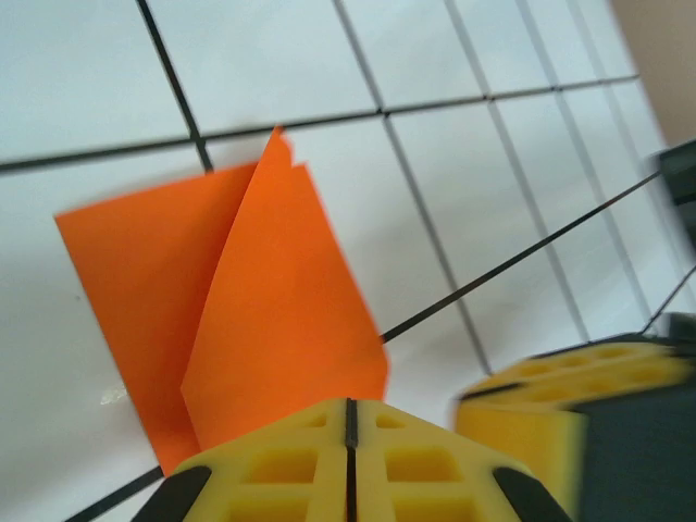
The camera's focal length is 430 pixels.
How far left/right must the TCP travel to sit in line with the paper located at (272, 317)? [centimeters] left by 2.9 centimetres
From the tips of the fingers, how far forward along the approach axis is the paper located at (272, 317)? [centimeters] around 6.5 centimetres
